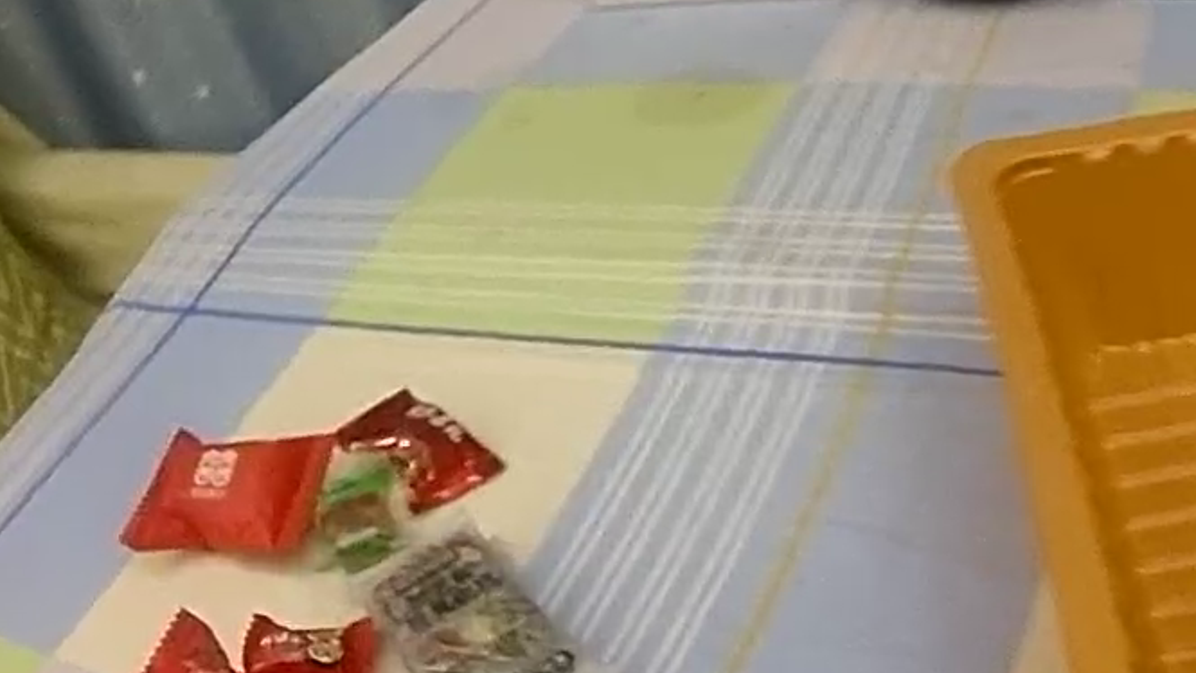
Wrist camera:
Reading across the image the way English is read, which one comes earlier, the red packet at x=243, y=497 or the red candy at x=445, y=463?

The red packet.

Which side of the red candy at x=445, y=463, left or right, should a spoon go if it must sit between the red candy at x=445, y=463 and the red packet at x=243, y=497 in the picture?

Left.

